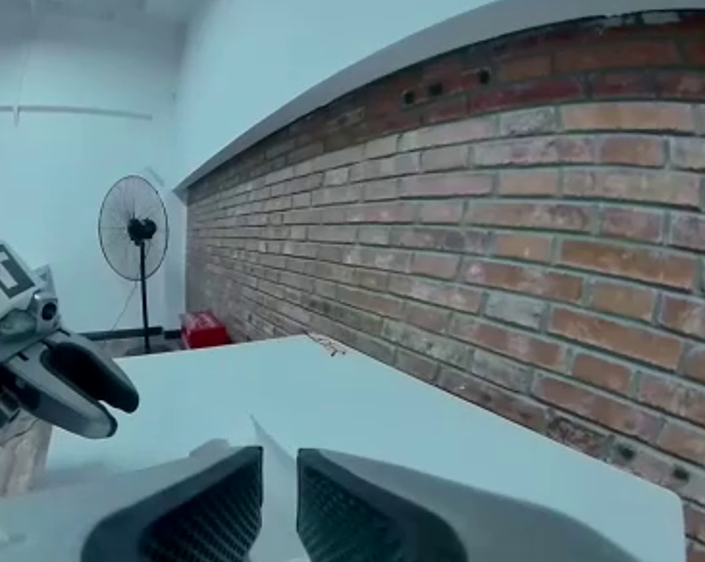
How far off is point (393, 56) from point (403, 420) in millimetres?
737

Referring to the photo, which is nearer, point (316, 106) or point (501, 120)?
point (501, 120)

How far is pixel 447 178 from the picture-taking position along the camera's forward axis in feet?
2.106

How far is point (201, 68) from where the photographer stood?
1.559 m

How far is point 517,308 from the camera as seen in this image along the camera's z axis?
53.9 cm

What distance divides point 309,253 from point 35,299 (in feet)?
2.879

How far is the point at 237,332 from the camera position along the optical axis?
150.1cm

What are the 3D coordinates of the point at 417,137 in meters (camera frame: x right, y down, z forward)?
(0.164, -0.347, 0.692)

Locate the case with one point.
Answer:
[282,491]

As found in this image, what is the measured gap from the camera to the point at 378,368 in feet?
2.014

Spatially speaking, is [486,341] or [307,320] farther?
[307,320]

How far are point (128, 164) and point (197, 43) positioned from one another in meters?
1.183

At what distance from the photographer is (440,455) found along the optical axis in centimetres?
34.8

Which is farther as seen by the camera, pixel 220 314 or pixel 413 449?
pixel 220 314

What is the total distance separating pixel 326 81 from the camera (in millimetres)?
715

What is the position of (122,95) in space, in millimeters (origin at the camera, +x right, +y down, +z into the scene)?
(-1910, -1726, 1848)

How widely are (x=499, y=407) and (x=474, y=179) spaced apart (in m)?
0.460

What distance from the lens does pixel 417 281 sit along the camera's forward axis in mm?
703
